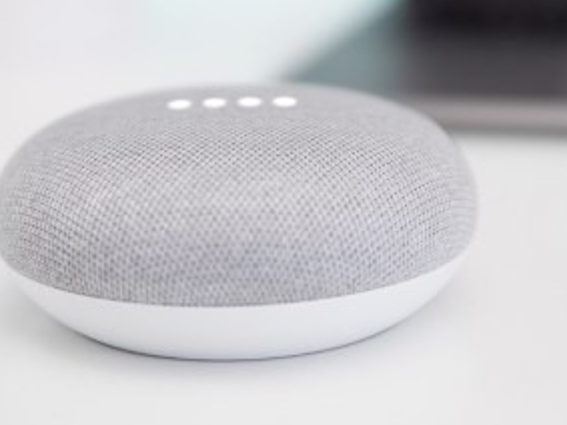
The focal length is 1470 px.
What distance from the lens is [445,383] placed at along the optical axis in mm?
345

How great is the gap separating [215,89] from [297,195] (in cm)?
8

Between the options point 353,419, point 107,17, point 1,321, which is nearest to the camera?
point 353,419

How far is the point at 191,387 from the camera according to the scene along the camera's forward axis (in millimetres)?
346

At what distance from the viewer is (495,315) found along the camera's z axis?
0.39 m

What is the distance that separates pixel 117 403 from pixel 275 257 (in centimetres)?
5

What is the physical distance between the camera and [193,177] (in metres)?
0.35

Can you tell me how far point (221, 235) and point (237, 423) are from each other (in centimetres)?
4

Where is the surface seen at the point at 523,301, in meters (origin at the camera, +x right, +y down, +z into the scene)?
(0.06, 0.02, 0.40)

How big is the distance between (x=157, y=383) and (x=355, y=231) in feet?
0.19

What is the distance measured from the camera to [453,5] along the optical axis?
76 centimetres

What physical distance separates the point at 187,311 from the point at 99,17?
1.38 feet

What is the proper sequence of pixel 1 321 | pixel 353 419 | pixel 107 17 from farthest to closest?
pixel 107 17, pixel 1 321, pixel 353 419

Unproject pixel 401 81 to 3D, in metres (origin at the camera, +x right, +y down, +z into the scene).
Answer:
(0.05, -0.05, 0.58)

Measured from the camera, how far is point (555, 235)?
449 mm

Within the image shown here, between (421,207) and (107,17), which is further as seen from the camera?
(107,17)

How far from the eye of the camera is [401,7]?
30.5 inches

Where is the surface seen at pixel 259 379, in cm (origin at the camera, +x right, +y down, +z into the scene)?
(-1, 4, 35)

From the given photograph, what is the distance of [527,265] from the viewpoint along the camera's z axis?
0.42 m

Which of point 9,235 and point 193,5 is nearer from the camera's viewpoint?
point 9,235

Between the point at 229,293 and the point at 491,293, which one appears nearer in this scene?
the point at 229,293

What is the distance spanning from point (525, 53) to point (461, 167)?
274 millimetres

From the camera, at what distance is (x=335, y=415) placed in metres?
0.33
